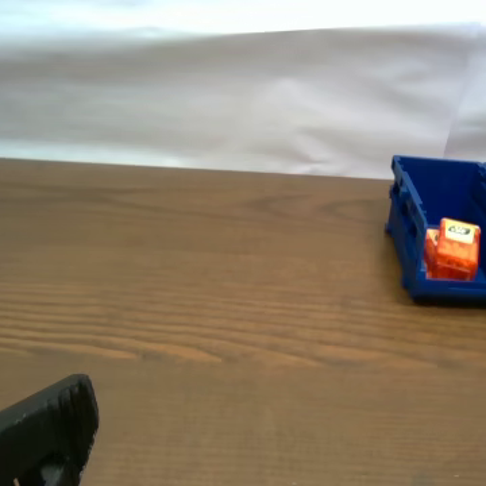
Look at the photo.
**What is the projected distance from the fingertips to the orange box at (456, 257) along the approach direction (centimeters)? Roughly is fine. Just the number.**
28

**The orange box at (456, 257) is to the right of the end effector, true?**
Yes.

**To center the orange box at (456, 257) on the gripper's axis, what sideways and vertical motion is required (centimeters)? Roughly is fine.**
12 to the right and 11 down

